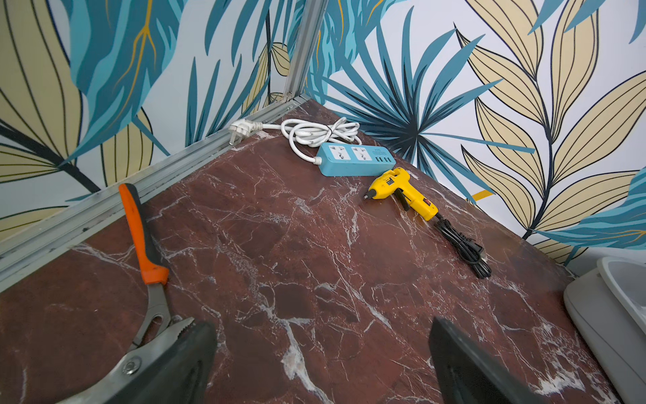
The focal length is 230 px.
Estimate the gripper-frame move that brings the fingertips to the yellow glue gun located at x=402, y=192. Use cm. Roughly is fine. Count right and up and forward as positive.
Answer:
[15, -9, 32]
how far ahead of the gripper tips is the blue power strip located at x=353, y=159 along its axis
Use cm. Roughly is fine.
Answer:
33
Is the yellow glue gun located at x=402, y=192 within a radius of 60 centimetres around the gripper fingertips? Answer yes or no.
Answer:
Yes
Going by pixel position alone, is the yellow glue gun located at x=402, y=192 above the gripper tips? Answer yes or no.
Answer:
Yes
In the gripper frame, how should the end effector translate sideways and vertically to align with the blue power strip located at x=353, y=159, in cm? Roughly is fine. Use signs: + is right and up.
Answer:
[6, -3]
